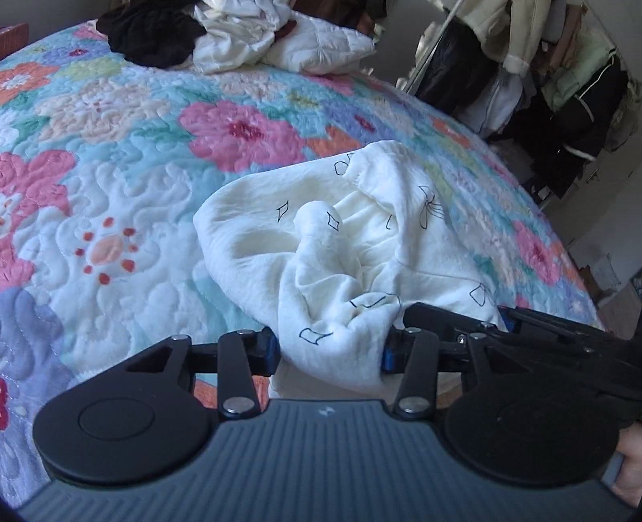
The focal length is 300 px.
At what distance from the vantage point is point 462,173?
56.9 centimetres

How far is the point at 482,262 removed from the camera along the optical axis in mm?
363

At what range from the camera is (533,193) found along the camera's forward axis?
1.698m

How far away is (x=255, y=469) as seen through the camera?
0.137 ft

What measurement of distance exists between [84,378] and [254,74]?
0.535 metres

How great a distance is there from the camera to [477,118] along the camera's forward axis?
49.42 inches

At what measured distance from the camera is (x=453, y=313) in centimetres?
12.8

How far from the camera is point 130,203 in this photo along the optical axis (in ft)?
0.637

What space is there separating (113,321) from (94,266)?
4.3cm

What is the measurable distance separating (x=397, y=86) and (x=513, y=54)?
69.1cm

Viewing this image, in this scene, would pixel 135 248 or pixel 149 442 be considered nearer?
pixel 149 442

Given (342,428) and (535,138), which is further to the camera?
(535,138)

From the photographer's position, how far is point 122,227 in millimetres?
180

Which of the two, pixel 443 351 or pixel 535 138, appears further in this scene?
pixel 535 138

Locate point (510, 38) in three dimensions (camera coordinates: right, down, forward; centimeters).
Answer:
(73.0, -82.2, 78.5)

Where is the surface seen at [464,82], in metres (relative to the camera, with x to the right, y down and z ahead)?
(0.623, -0.736, 1.080)

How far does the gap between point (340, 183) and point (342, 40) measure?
625 mm

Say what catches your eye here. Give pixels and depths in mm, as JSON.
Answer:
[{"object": "flowered quilt", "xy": [120, 192], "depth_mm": 195}, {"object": "cream white garment", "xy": [261, 240], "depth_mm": 144}, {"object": "clothes rack", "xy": [541, 80], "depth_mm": 1032}, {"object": "black garment", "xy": [152, 31], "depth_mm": 357}]
